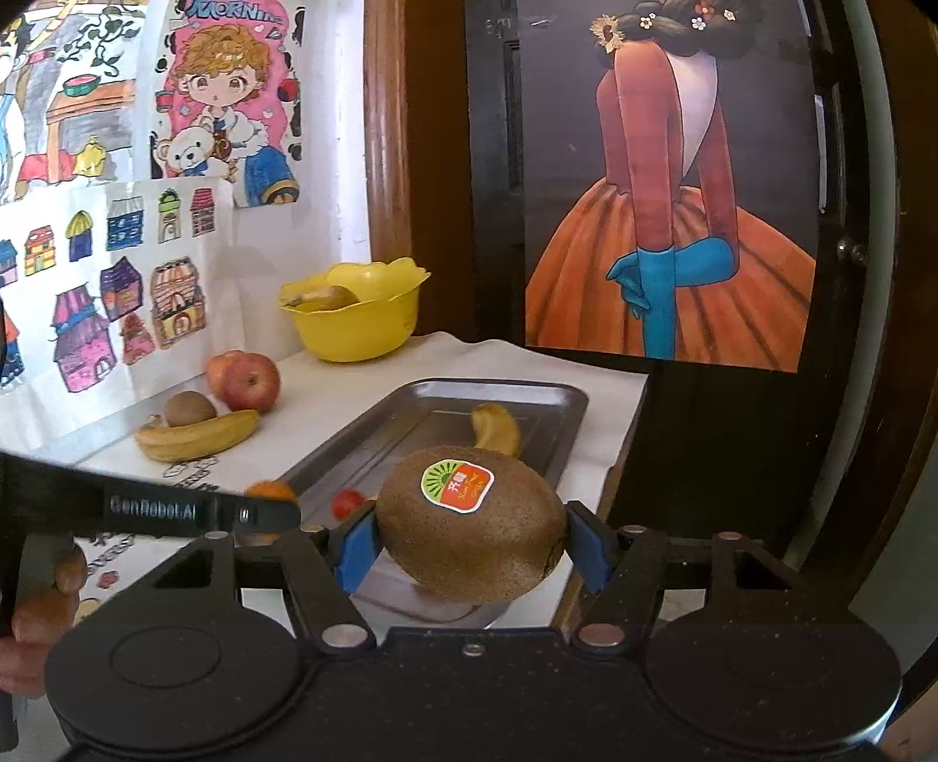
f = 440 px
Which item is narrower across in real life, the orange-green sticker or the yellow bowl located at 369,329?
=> orange-green sticker
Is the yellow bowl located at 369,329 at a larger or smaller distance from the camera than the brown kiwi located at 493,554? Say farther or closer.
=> farther
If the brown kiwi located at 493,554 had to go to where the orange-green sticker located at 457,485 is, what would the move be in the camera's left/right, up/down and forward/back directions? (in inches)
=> left 0.4, up 0.7 and forward 0.3
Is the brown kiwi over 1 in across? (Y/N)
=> Y
